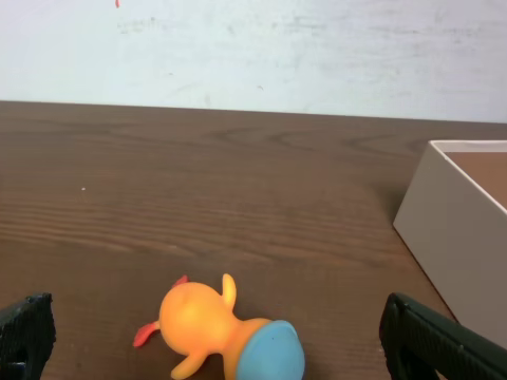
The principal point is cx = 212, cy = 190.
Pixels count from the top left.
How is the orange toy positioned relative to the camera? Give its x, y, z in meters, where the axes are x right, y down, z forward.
(-0.007, 0.089, 0.220)
